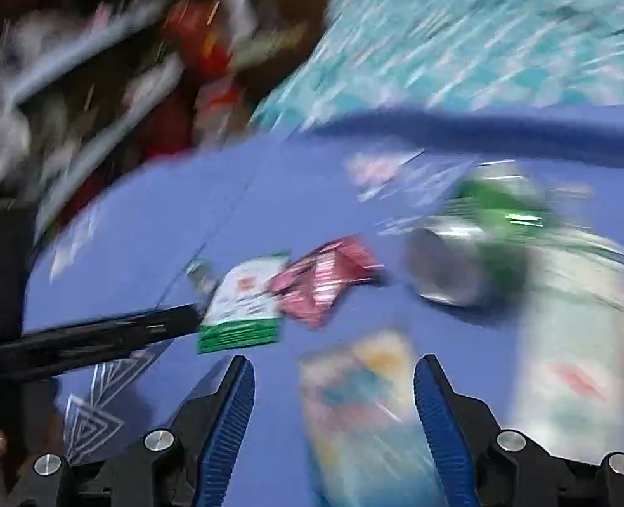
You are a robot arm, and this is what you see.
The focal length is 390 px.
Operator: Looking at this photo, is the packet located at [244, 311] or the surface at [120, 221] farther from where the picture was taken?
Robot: I think the surface at [120, 221].
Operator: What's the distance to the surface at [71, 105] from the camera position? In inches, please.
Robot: Depth: 49.1 in.
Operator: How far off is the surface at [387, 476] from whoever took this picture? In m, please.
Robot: 0.145 m.
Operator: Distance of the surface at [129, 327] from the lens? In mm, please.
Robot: About 201 mm.
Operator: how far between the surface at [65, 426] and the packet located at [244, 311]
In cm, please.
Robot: roughly 20.8 cm
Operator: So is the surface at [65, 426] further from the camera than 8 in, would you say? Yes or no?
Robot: Yes
